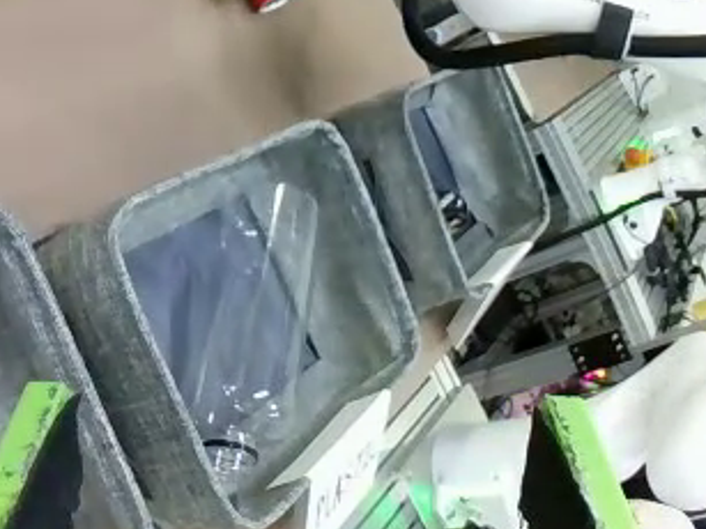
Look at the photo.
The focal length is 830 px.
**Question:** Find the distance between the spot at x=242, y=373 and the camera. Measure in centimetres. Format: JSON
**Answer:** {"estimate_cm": 65.3}

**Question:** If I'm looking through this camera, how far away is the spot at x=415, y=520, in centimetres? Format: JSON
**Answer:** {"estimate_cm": 100.7}

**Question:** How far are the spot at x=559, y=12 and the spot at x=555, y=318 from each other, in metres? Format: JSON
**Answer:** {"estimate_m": 2.125}

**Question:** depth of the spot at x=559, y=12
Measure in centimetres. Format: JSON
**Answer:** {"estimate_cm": 60.1}

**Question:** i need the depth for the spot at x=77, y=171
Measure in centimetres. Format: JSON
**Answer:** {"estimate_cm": 58.9}

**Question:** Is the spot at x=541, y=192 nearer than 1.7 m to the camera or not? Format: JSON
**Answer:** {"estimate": true}

